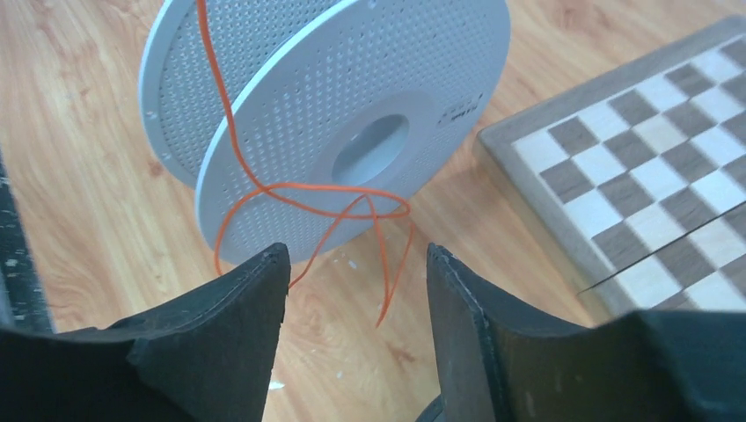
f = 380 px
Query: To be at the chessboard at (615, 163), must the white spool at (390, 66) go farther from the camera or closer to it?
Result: Farther
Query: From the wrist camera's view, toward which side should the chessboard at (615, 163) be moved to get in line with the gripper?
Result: Left
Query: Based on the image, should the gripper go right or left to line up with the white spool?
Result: Right
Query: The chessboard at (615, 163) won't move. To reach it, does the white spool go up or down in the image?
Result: Down
